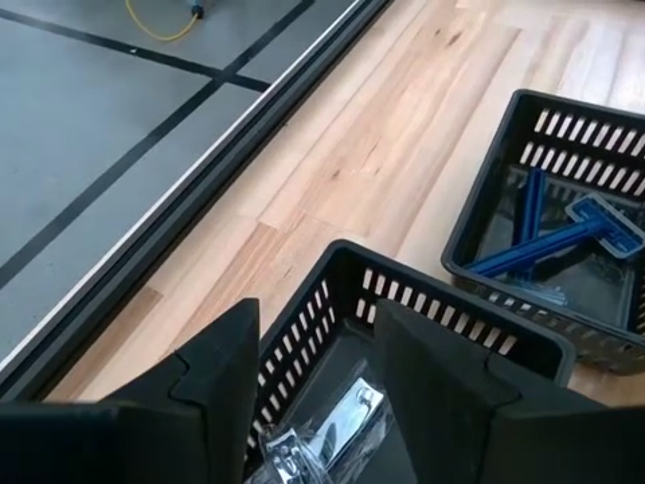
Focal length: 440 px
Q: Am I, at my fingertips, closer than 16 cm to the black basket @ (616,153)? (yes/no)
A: No.
